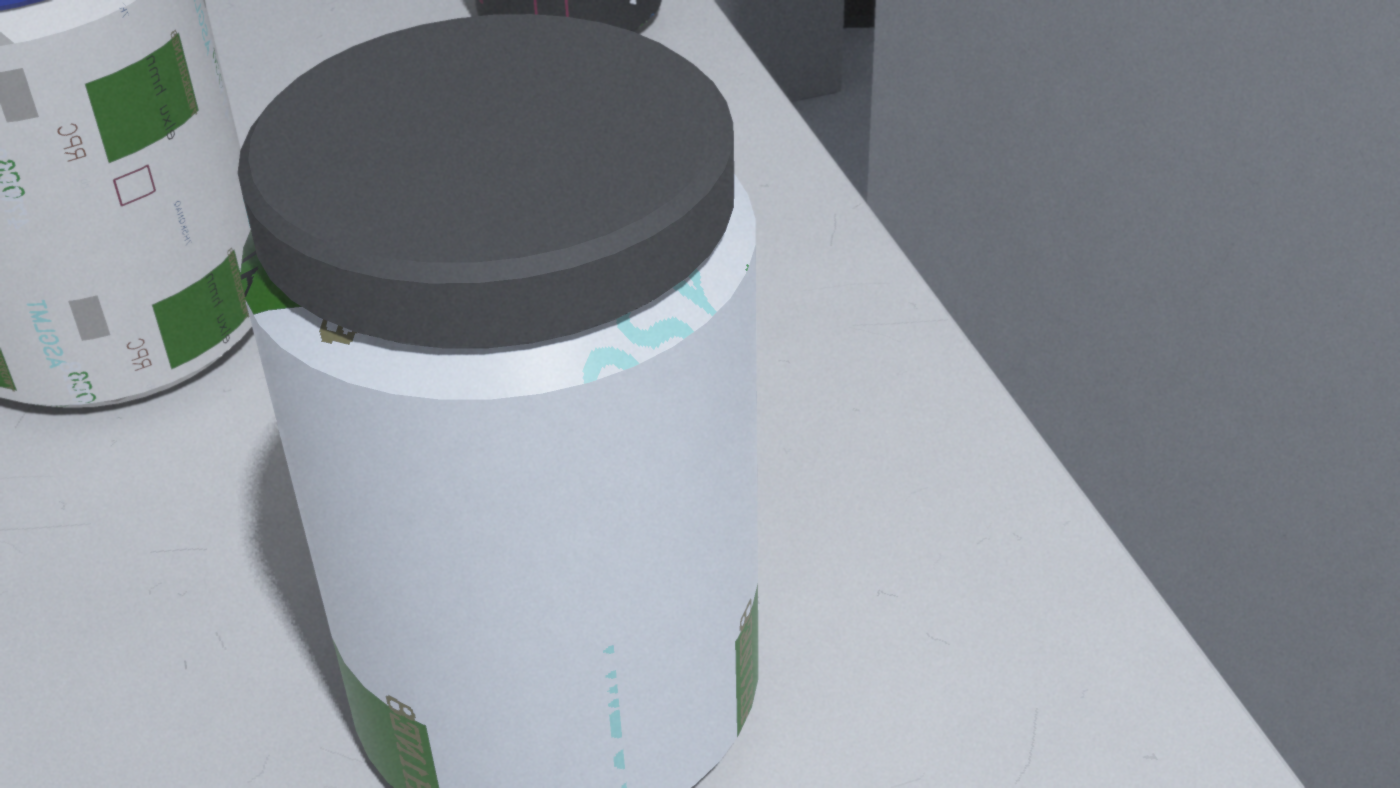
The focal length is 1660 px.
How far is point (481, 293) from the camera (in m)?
0.23
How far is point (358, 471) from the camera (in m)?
0.25
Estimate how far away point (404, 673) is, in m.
0.28
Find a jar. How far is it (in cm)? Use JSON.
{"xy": [517, 396], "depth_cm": 23.5}
